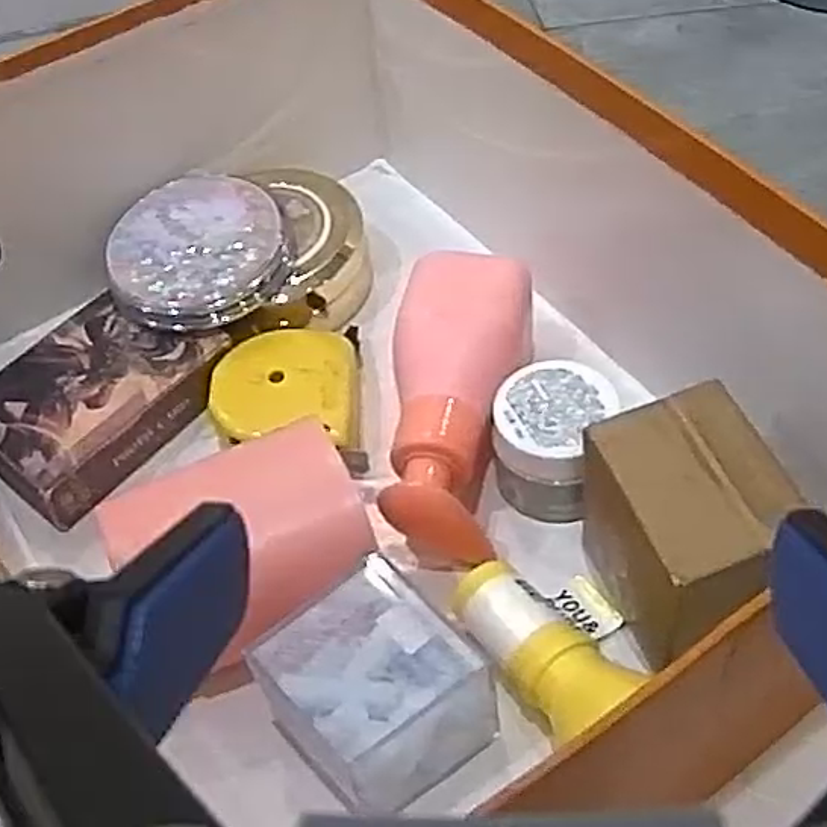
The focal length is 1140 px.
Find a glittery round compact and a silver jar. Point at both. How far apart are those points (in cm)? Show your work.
Glittery round compact: at (199, 252), depth ≈ 39.4 cm
Silver jar: at (550, 421), depth ≈ 34.7 cm
Gap across the image ≈ 13.3 cm
Depth gap = 39.4 - 34.7 = 4.7 cm
Total distance = √(gap across the image² + depth gap²) = √(13.3² + 4.7²) = 14.1 cm
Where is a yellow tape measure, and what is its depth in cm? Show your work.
Pixel: (277, 383)
Edges: (211, 376), (360, 393)
Span in the image = √((360 - 211)² + (393 - 376)²) = 150 px
Actual span ≈ 5.2 cm
Distance = focal length · actual span / span in the image = 1140 · 5.2 / 150 = 39.5 cm
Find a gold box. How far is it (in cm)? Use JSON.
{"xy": [683, 497], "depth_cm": 29.5}
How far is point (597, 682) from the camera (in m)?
0.289
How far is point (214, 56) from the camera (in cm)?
40.9
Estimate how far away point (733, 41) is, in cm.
134.1
